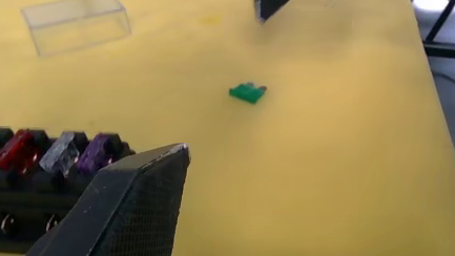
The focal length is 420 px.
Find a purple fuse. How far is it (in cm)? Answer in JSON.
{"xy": [96, 156], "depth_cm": 16.7}
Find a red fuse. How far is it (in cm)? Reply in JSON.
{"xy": [19, 154], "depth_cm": 16.9}
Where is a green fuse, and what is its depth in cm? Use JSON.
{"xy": [247, 91], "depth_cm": 25.6}
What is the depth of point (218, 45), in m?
0.30
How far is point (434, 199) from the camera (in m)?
0.20
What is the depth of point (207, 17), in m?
0.34
